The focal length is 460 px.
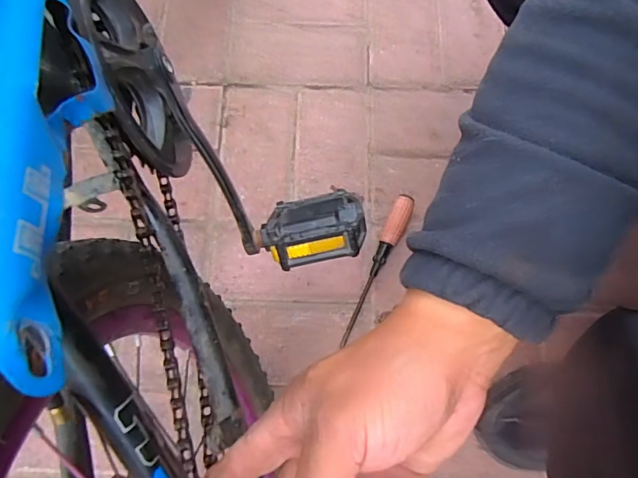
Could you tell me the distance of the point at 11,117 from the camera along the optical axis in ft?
0.541

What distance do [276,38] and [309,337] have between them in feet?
1.385

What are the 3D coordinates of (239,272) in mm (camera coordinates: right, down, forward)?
(-99, 42, 566)

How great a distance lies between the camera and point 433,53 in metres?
0.647

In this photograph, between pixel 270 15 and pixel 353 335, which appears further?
pixel 270 15

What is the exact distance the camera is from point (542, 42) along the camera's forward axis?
21.7 cm

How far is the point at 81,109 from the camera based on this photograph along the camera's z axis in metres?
0.209

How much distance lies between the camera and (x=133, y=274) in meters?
0.285

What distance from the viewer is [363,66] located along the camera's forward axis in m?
0.643

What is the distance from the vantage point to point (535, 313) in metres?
0.216

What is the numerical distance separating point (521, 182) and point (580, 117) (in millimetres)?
39

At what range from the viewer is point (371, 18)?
663 millimetres

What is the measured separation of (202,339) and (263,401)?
0.203 m

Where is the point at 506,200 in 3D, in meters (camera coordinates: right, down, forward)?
(0.086, -0.018, 0.208)

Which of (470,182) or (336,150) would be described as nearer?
(470,182)

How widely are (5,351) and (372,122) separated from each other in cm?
56.1

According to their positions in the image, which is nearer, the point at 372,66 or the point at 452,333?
the point at 452,333

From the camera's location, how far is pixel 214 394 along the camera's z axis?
0.284m

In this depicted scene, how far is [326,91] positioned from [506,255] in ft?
1.579

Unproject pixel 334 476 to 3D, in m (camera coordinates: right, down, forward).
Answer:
(0.007, 0.103, 0.198)

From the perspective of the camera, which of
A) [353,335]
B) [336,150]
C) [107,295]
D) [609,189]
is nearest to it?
[609,189]

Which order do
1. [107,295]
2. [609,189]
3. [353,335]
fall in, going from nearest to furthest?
[609,189] < [107,295] < [353,335]
